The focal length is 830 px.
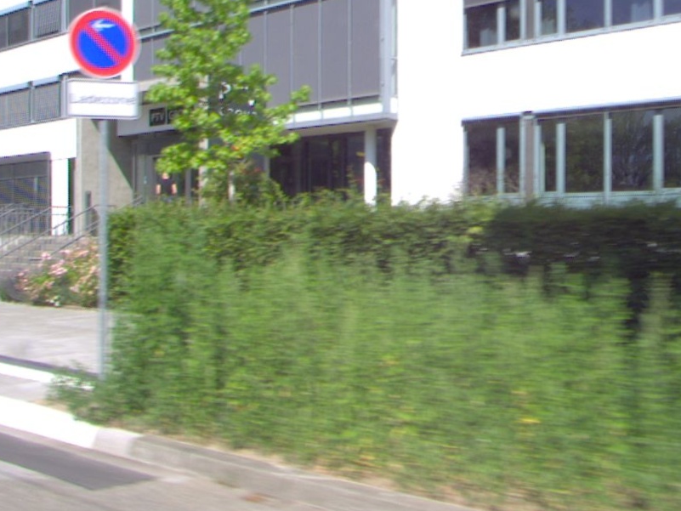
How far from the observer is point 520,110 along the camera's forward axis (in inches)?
738

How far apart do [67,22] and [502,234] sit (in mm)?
5177

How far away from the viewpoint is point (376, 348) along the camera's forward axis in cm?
606

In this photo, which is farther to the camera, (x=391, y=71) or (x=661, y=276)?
(x=391, y=71)

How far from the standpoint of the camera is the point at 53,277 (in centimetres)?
1739

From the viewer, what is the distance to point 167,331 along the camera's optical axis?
7086mm

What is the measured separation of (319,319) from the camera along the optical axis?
21.8 feet

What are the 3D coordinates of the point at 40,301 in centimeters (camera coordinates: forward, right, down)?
(1729, -583, 85)

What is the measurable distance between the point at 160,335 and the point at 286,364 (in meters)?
1.37

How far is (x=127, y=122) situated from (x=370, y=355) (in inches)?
908

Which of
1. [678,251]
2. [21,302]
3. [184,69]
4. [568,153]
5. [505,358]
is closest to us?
[505,358]

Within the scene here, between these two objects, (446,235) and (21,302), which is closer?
(446,235)

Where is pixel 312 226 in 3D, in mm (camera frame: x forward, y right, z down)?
(12047, -374, -399)

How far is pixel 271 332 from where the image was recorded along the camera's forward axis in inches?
266

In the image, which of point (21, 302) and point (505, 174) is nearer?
point (21, 302)

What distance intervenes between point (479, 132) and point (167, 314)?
13770 millimetres

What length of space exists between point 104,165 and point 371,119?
415 inches

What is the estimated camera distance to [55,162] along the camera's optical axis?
1302 inches

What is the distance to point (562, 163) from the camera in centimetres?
2583

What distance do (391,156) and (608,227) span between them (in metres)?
12.9

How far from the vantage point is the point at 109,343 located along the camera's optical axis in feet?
24.4

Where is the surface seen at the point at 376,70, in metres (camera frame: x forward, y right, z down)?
(21.66, 0.96, -4.62)

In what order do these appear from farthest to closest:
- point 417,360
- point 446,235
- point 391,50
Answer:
point 391,50
point 446,235
point 417,360
